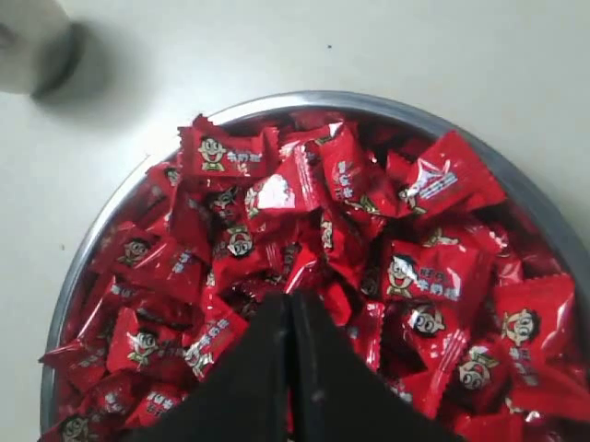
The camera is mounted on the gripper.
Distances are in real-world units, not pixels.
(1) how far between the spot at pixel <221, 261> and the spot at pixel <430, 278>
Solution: ~87 millimeters
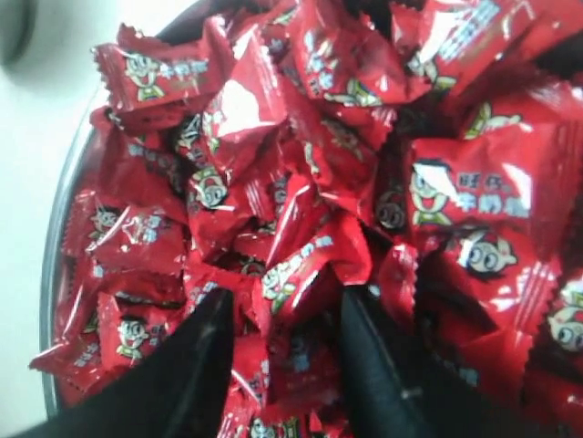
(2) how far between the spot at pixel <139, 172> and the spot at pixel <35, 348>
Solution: ~181 millimeters
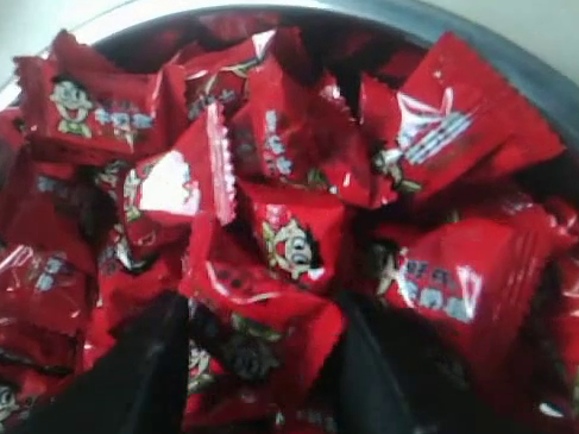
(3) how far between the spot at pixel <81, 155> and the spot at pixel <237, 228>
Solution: ~55 millimeters
